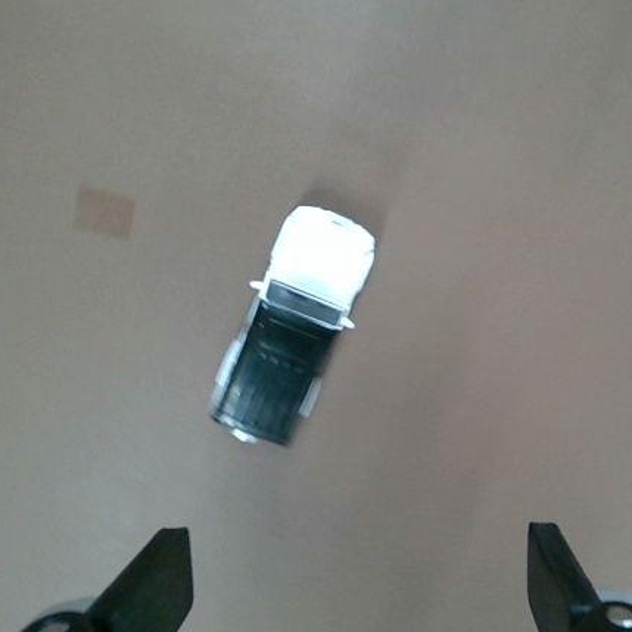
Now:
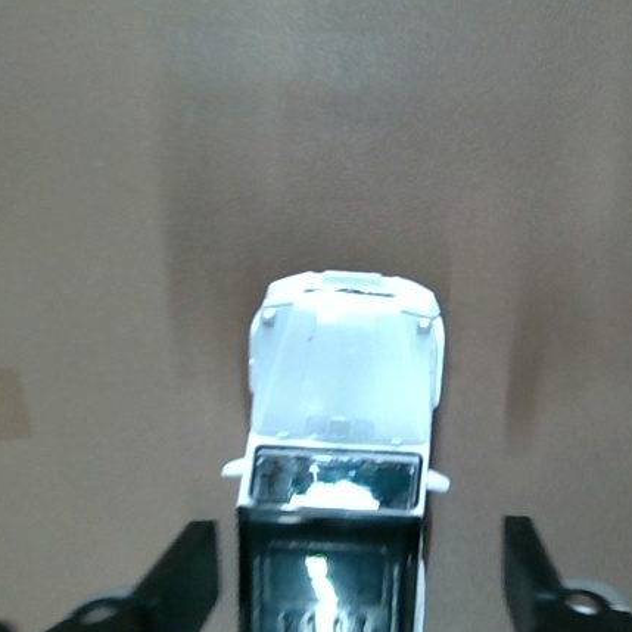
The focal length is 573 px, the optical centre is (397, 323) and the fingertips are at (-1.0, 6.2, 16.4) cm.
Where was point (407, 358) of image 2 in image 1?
[353, 264]
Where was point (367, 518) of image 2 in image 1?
[314, 324]
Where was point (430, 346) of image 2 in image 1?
[366, 263]
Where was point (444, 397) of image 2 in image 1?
[362, 288]
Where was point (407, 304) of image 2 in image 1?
[362, 236]
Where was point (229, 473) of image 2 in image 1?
[252, 286]
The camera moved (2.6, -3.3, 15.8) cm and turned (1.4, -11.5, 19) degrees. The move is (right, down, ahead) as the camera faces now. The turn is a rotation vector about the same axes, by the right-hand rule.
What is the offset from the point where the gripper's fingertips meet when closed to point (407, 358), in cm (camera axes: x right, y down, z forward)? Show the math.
In image 1: (353, 264)
Lens distortion: small
Corrected for the turn = (353, 264) rotated by (-1.4, 11.5, -19) degrees = (452, 276)
Disparity in y = 276 - 358 = -82 px
Pixels from centre = 276 - 323 = -47 px
Depth = (focal length × move down - pixels from centre × move ahead) / disparity = (573 × (-3.3) - (-47) × 15.8) / (-82) = (-1890.9 - (-742.6)) / (-82) = -1148.3 / (-82) = 14.0 cm
Right of the camera = (x - centre x) × depth / focal length = (407 - 397) × 14.0 / 573 = 0.2 cm
Down from the camera = (y - centre y) × depth / focal length = (358 - 323) × 14.0 / 573 = 0.9 cm
Offset = (right, down, depth) - fingertips = (0.2, 0.9, 14.0) - (-1.0, 6.2, 16.4) = (1.2, -5.3, -2.4) cm
Between the fingers? no
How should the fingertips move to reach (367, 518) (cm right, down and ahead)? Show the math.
In image 1: (314, 324)
Lens distortion: small
Corrected for the turn = (314, 324) rotated by (-1.4, 11.5, -19) degrees = (435, 346)
Disparity in y = 346 - 518 = -172 px
Pixels from centre = 346 - 323 = 23 px
Depth = (focal length × move down - pixels from centre × move ahead) / disparity = (573 × (-3.3) - 23 × 15.8) / (-172) = (-1890.9 - 363.4) / (-172) = -2254.3 / (-172) = 13.1 cm
Right of the camera = (x - centre x) × depth / focal length = (367 - 397) × 13.1 / 573 = -0.7 cm
Down from the camera = (y - centre y) × depth / focal length = (518 - 323) × 13.1 / 573 = 4.5 cm
Offset = (right, down, depth) - fingertips = (-0.7, 4.5, 13.1) - (-1.0, 6.2, 16.4) = (0.3, -1.7, -3.3) cm
Between the fingers? no
